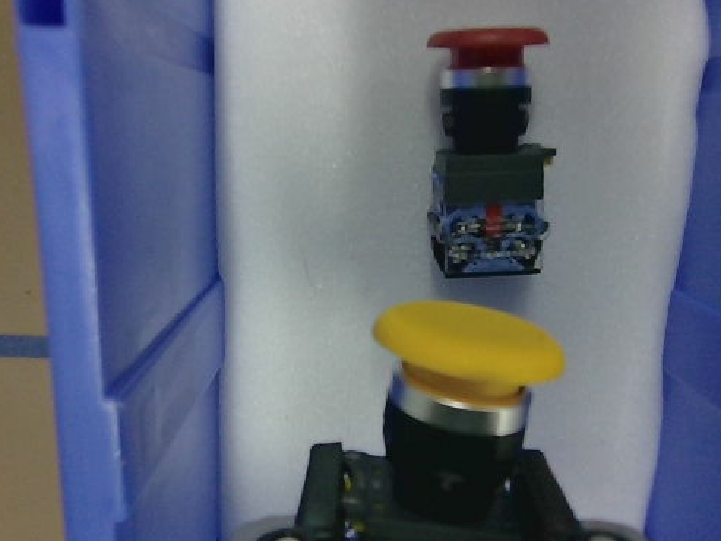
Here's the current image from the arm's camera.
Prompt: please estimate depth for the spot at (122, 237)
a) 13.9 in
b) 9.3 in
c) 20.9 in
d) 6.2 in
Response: d

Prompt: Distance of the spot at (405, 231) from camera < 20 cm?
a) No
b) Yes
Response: a

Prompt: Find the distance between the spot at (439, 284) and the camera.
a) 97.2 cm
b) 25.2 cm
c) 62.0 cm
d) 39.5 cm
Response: b

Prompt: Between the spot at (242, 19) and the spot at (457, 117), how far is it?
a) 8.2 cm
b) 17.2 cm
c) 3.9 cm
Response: a

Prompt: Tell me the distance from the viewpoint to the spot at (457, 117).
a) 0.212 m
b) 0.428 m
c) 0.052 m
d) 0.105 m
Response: a

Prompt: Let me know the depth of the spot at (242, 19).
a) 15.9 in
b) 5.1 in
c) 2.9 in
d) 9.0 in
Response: d

